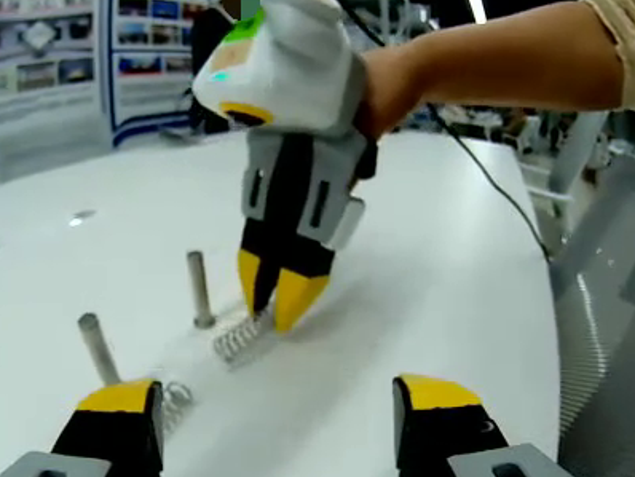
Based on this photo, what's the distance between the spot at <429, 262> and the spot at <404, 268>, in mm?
34 mm

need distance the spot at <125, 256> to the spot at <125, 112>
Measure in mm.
2101 mm

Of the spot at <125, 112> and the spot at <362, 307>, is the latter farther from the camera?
no

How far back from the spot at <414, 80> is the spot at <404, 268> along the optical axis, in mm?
131 mm

